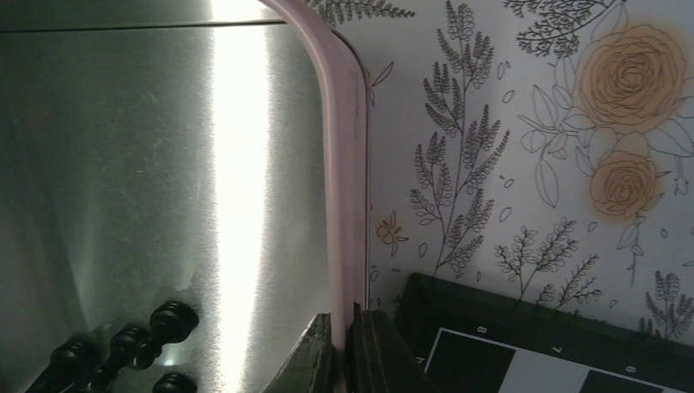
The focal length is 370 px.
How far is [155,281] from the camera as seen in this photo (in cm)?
13.7

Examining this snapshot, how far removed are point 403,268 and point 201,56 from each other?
0.112 m

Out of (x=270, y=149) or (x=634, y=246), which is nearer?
(x=270, y=149)

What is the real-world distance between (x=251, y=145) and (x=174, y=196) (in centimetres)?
3.4

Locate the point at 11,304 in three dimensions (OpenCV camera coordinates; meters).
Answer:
(-0.135, 0.043, 0.145)

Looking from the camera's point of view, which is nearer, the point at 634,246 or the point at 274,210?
the point at 274,210

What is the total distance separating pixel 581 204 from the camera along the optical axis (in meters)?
0.150

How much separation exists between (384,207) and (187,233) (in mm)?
77

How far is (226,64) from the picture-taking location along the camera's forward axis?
11.9 centimetres

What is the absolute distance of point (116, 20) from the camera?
0.396ft

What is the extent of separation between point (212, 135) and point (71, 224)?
6.6 centimetres

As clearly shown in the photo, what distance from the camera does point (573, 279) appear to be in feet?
0.511

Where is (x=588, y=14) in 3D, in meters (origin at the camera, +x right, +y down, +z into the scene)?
(0.090, -0.068, 0.136)

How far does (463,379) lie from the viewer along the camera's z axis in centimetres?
14.9

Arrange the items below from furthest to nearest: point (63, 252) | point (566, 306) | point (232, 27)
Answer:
point (566, 306), point (63, 252), point (232, 27)

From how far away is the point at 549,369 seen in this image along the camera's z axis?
0.481ft

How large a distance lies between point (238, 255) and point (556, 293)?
0.441ft

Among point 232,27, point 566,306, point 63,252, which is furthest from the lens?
point 566,306

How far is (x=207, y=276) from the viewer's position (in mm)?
134

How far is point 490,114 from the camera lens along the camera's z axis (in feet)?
0.473

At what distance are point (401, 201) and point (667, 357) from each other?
12.4 cm

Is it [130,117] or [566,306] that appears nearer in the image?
[130,117]

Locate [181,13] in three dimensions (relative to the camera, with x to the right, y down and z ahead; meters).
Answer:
(-0.055, -0.061, 0.121)
